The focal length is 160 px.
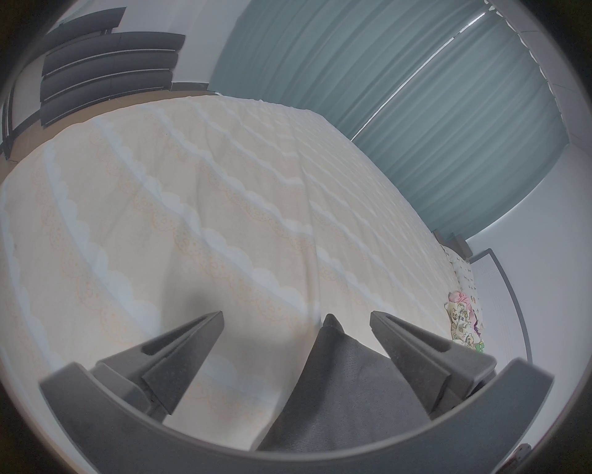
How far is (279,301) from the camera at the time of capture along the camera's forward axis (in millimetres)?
126

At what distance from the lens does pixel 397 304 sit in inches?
9.10

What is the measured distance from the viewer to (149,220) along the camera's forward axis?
3.81 inches

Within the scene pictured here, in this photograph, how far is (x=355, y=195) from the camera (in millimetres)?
368

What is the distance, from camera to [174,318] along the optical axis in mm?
79

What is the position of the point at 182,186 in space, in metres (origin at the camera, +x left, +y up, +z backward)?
(0.105, 0.048, -0.128)

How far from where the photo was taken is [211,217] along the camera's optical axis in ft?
0.429

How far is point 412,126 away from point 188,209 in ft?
5.306

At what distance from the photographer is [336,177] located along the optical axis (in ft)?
1.174

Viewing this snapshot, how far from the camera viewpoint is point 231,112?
0.261 meters

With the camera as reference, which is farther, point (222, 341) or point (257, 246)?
point (257, 246)

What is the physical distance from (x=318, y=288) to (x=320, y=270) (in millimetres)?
24

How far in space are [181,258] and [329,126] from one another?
102.0cm

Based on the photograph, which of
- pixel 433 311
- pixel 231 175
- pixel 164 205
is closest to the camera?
pixel 164 205

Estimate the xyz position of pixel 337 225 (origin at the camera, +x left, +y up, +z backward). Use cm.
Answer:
(-6.5, 1.8, -24.2)

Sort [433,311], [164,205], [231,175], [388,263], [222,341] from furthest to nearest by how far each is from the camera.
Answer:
[433,311] > [388,263] > [231,175] > [164,205] > [222,341]

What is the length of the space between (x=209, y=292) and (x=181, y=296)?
1.9cm

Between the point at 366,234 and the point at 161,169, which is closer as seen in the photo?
the point at 161,169

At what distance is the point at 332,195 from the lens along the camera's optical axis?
28.9cm

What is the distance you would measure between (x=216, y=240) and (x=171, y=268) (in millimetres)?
41

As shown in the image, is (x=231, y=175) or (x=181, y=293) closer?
(x=181, y=293)

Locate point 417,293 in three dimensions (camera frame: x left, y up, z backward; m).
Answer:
(-0.283, -0.132, -0.304)

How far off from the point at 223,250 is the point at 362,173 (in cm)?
58.6
